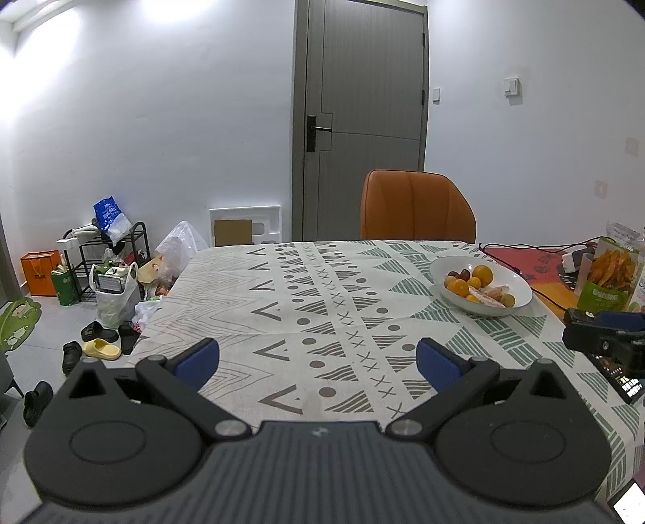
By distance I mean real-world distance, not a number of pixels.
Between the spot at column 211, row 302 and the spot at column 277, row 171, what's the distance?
1.462 m.
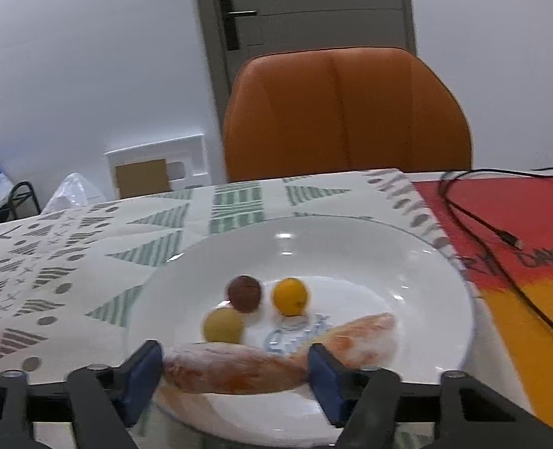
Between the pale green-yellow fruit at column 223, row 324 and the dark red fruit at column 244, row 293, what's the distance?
0.036 m.
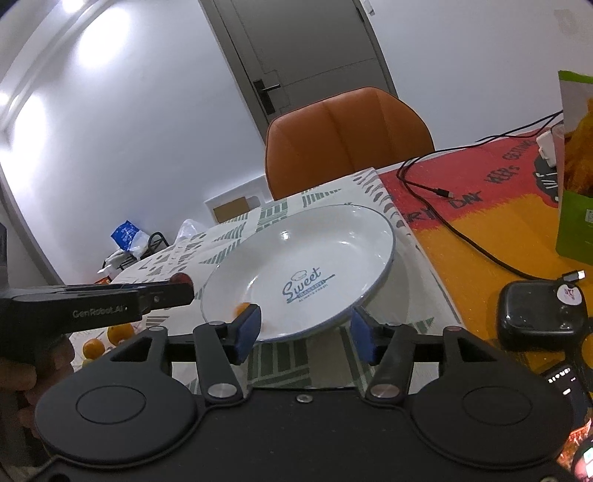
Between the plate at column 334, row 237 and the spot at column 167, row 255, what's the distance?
0.411 m.
